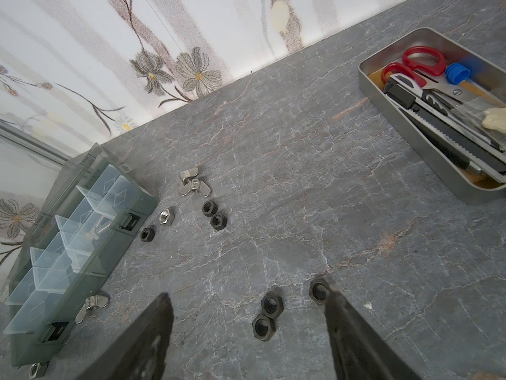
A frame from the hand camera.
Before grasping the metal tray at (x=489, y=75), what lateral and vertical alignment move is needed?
Jog 24.8 centimeters to the right and 8.0 centimeters up.

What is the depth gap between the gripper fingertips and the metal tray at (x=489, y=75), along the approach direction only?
Around 17.5 centimeters to go.

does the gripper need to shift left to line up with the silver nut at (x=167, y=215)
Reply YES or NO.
YES

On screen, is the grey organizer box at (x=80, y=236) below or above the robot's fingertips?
In the image, the grey organizer box at (x=80, y=236) is above the robot's fingertips.

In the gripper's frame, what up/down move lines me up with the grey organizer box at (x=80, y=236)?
In gripper coordinates, the vertical correction needed to align with the grey organizer box at (x=80, y=236) is 16.0 centimeters down.

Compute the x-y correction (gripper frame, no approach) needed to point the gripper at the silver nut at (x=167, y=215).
The in-plane displacement from the gripper axis to the silver nut at (x=167, y=215) amounts to 13.3 centimeters to the left and 12.4 centimeters down.

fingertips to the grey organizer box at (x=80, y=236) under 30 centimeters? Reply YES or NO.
NO

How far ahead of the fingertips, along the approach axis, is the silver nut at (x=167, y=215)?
Approximately 24.1 centimeters.

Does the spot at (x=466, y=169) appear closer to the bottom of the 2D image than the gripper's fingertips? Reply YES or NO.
NO.

